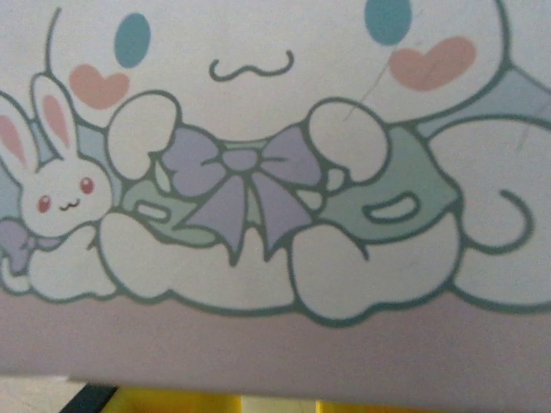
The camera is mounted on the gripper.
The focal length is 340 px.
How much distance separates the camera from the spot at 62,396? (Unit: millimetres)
I'd say 119 mm.
